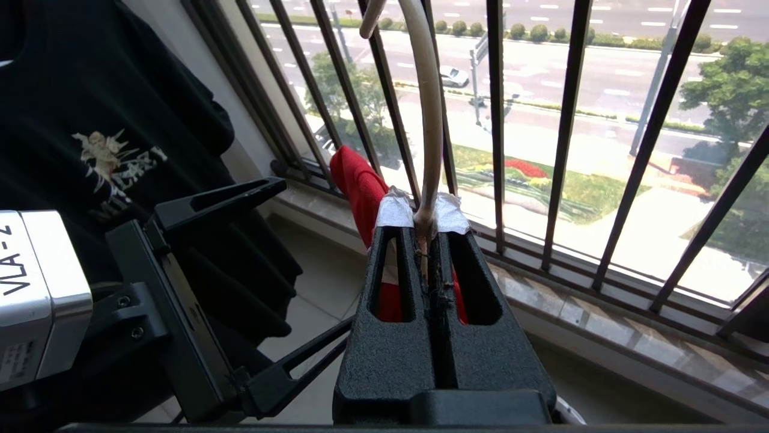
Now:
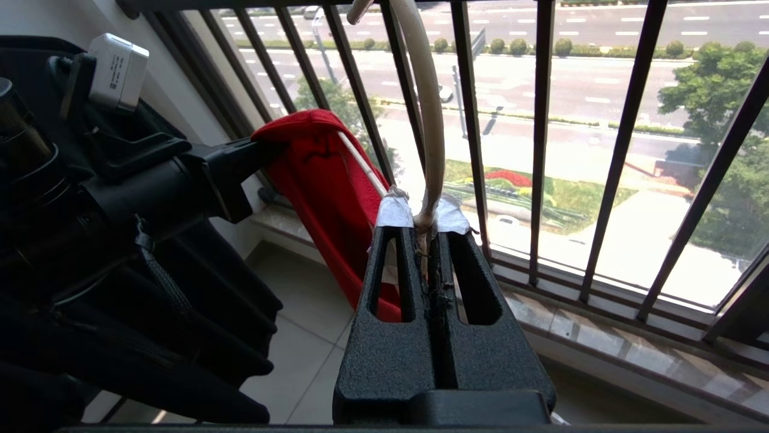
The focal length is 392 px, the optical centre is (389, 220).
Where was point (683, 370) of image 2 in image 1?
[694, 364]
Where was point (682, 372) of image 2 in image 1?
[693, 365]
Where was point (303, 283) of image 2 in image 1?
[310, 260]
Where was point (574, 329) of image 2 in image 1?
[584, 316]
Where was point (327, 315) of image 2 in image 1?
[333, 293]
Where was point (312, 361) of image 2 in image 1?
[315, 337]
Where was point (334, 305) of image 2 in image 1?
[340, 284]
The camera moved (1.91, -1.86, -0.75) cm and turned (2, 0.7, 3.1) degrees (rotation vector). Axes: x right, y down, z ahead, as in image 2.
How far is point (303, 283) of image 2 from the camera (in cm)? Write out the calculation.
In image 1: (310, 260)
Lens distortion: small
Corrected for the turn = (310, 260) rotated by (-2, -0.7, -3.1) degrees = (307, 278)
Parallax in y = 278 - 283 = -5 px, too small to triangulate
Estimated depth ≈ 169.1 cm
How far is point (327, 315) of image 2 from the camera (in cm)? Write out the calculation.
In image 1: (333, 293)
Lens distortion: small
Corrected for the turn = (333, 293) rotated by (-2, -0.7, -3.1) degrees = (332, 310)
Parallax in x = 332 - 327 = 5 px, too small to triangulate
Estimated depth ≈ 156.1 cm
